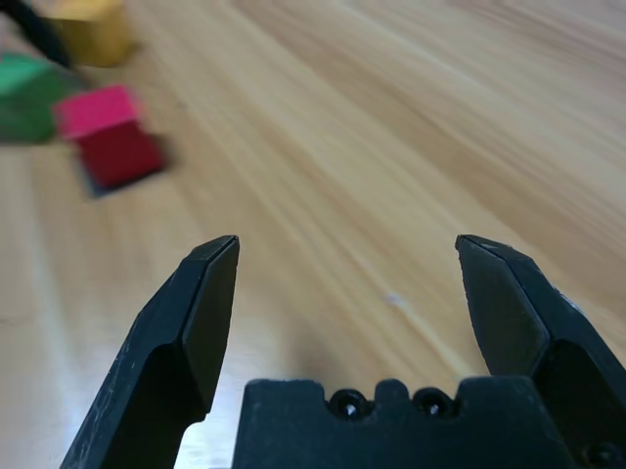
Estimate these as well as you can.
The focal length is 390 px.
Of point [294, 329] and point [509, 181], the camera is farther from point [509, 181].
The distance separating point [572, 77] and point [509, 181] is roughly 13.1 centimeters.
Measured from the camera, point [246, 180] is 22.6 centimeters away.
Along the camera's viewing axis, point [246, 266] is 18.9 centimeters out.
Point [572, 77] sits 28.0 centimeters from the camera.
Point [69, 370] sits 15.9 centimeters from the camera.
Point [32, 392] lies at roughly 15.4 centimeters from the camera.
